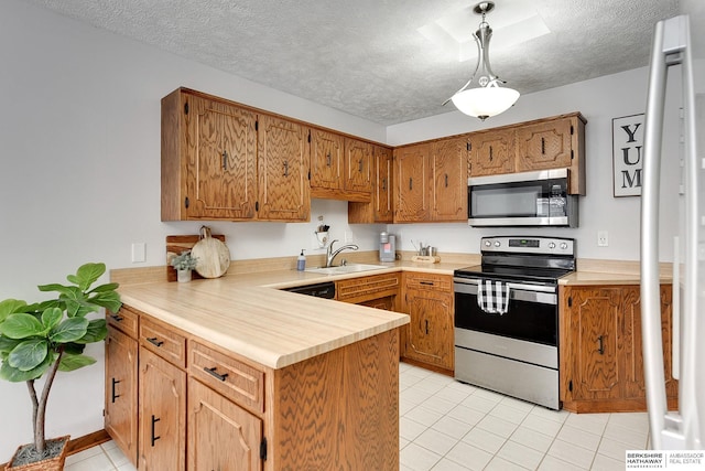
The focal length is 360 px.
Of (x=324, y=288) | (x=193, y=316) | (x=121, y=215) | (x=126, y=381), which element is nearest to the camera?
(x=193, y=316)

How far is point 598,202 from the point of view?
2881mm

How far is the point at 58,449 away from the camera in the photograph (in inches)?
68.4

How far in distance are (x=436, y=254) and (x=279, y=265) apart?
1.68m

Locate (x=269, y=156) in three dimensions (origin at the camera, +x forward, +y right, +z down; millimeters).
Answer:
(2674, -624, -595)

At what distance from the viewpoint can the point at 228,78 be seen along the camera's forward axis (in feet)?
9.08

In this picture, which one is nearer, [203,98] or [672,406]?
[672,406]

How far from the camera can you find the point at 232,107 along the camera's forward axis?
8.02ft

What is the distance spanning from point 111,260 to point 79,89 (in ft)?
3.35

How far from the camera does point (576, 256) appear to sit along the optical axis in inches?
117

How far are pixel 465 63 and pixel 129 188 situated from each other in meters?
2.45

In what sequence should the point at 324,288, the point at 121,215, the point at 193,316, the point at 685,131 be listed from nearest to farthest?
the point at 685,131 → the point at 193,316 → the point at 121,215 → the point at 324,288

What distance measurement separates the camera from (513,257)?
317cm

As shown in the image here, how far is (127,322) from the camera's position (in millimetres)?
1869

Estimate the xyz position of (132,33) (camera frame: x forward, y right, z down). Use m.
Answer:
(2.22, -1.37, -1.26)

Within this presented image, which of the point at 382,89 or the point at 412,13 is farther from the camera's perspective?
the point at 382,89

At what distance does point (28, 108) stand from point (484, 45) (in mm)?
2578

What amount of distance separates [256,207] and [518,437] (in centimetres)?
227

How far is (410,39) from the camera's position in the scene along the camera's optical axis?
88.9 inches

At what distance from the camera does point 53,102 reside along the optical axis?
2.01m

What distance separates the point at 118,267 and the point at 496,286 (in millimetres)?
2594

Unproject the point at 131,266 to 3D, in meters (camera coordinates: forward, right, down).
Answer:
(2.26, -1.40, 0.20)

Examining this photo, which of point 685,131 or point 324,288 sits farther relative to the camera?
point 324,288
